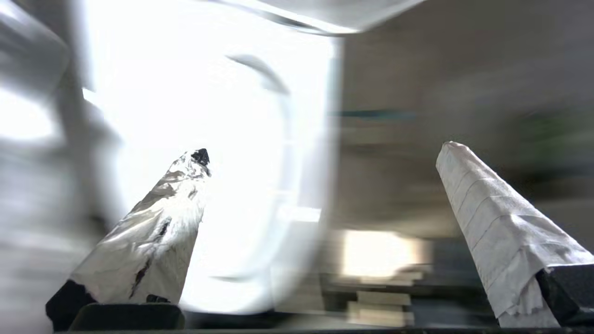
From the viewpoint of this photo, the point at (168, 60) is 15.5 in away.
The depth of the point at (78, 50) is 15.0 in.
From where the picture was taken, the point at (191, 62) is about 16.2 in away.
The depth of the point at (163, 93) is 15.9 in.
